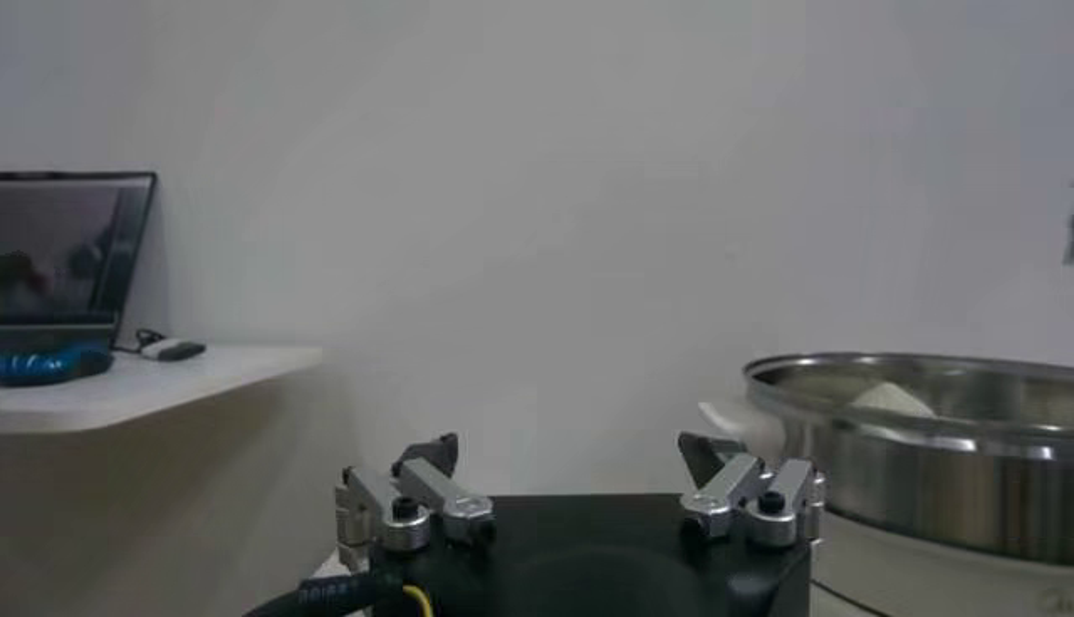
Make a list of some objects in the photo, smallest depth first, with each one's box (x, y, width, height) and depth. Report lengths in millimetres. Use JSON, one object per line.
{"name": "stainless steel pot", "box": [743, 352, 331, 213], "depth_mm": 294}
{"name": "laptop", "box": [0, 171, 156, 183], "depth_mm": 708}

